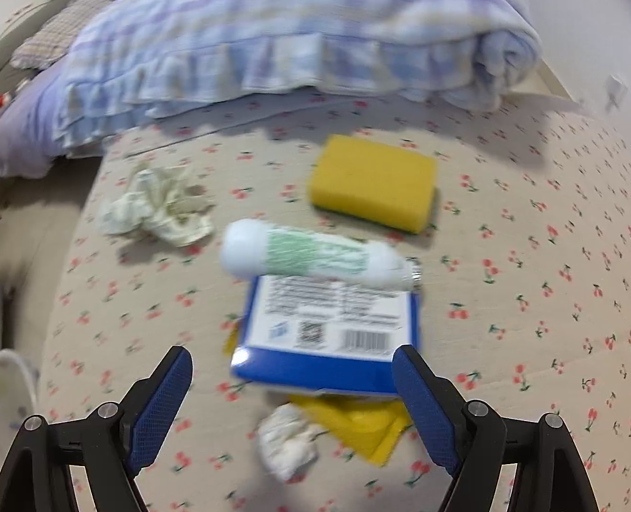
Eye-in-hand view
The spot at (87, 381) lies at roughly 174 mm from the camera.
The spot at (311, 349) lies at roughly 131 mm from the camera.
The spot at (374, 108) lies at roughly 273 mm from the camera.
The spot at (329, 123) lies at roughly 273 mm from the camera.
